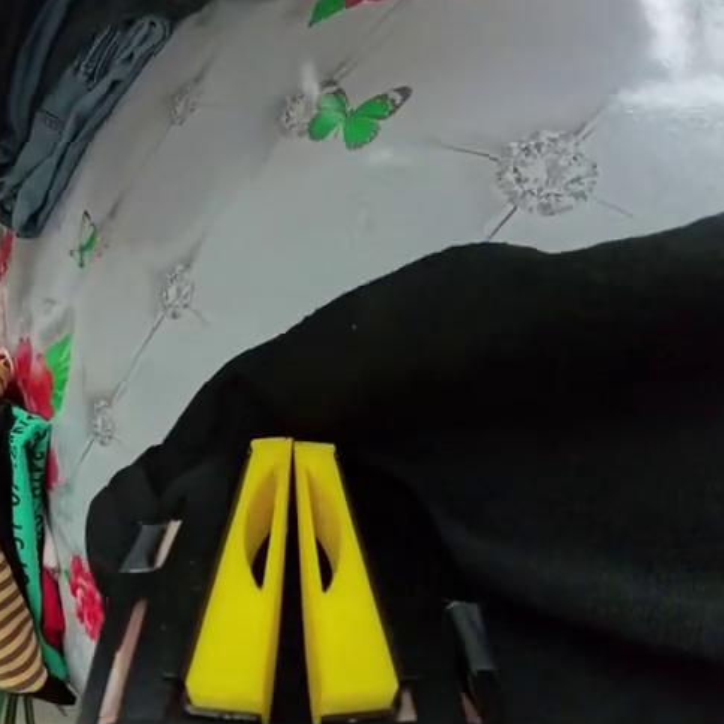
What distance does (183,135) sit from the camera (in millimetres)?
237

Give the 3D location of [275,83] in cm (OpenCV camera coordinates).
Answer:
(-4.1, -15.2, 20.1)

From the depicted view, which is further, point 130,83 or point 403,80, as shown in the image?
point 130,83

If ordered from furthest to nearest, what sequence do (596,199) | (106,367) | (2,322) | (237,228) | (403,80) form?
1. (2,322)
2. (106,367)
3. (237,228)
4. (403,80)
5. (596,199)

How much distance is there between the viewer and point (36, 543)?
0.28 metres

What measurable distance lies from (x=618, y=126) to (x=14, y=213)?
19.92 inches

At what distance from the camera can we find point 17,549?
267 mm

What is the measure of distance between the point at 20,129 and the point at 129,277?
0.24 metres

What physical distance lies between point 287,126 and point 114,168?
0.592 ft

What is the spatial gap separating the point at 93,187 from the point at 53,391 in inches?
7.13

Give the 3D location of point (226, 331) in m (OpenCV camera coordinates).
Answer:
(-0.066, -0.016, 0.201)

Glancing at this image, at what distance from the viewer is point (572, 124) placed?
13.1cm

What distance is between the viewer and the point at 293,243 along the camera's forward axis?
18.5 centimetres

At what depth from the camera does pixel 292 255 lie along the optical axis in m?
0.18

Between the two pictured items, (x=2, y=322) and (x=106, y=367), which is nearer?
(x=106, y=367)

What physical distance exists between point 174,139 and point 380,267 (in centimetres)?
18.5

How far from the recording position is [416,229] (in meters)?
0.16

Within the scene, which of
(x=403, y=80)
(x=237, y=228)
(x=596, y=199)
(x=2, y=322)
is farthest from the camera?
(x=2, y=322)

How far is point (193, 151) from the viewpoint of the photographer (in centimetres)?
22.9

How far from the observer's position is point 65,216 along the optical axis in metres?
0.32

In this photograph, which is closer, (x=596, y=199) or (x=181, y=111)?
(x=596, y=199)

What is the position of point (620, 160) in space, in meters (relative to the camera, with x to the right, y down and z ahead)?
(0.088, -0.070, 0.122)

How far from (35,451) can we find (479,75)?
417 millimetres
